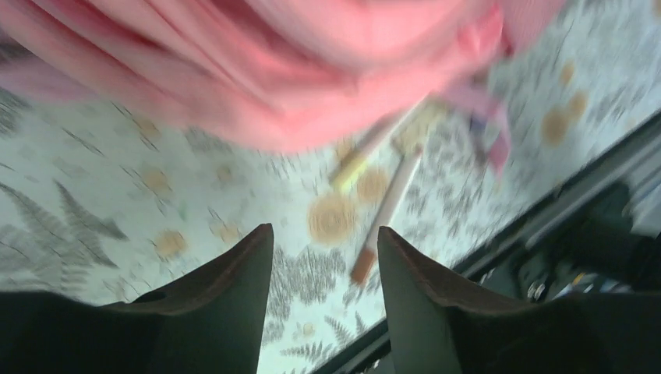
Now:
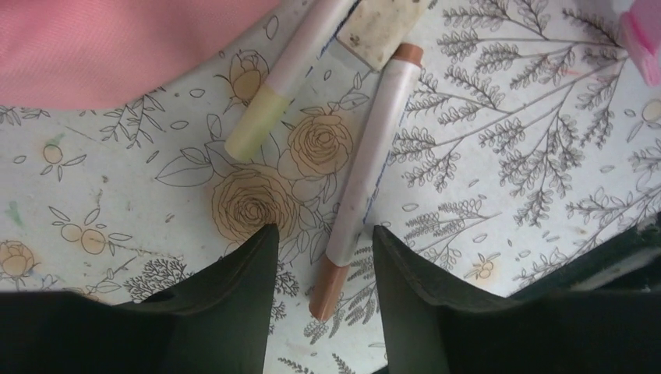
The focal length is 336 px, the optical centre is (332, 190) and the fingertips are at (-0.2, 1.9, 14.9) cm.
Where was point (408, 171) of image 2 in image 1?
[407, 205]
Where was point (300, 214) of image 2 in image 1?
[355, 223]
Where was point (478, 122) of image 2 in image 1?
[437, 184]
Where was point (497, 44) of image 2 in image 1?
[447, 150]
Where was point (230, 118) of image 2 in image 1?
[332, 168]
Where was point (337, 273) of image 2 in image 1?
[373, 259]
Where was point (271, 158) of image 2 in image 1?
[347, 191]
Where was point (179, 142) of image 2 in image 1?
[302, 178]
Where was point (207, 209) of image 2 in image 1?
[307, 218]
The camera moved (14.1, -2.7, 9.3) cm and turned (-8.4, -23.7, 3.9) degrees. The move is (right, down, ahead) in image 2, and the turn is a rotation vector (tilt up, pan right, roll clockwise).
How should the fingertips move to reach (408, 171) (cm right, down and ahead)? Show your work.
Match in image 1: (407, 205)
Lens distortion: small
With the camera's turn undone = (407, 205) rotated by (8.4, 23.7, -3.9) degrees = (579, 141)
Disparity in x = 579 - 408 = 171 px
Pixels from centre = 579 - 332 = 247 px
Depth = (focal length × move right - pixels from centre × move ahead) / disparity = (336 × 14.1 - 247 × 9.3) / 171 = (4737.6 - 2297.1) / 171 = 2440.5 / 171 = 14.3 cm
Right of the camera = (x - centre x) × depth / focal length = (408 - 332) × 14.3 / 336 = 3.2 cm
Down from the camera = (y - centre y) × depth / focal length = (171 - 190) × 14.3 / 336 = -0.8 cm
Offset = (right, down, depth) - fingertips = (3.2, -0.8, 14.3) - (-0.2, 1.9, 14.9) = (3.4, -2.7, -0.6) cm
Between the fingers? no
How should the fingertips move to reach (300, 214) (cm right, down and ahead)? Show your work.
Match in image 1: (355, 223)
Lens distortion: small
With the camera's turn undone = (355, 223) rotated by (8.4, 23.7, -3.9) degrees = (508, 167)
Disparity in x = 508 - 300 = 208 px
Pixels from centre = 508 - 332 = 176 px
Depth = (focal length × move right - pixels from centre × move ahead) / disparity = (336 × 14.1 - 176 × 9.3) / 208 = (4737.6 - 1636.8) / 208 = 3100.8 / 208 = 14.9 cm
Right of the camera = (x - centre x) × depth / focal length = (300 - 332) × 14.9 / 336 = -1.4 cm
Down from the camera = (y - centre y) × depth / focal length = (214 - 190) × 14.9 / 336 = 1.1 cm
Offset = (right, down, depth) - fingertips = (-1.4, 1.1, 14.9) - (-0.2, 1.9, 14.9) = (-1.2, -0.8, 0.0) cm
Between the fingers? maybe
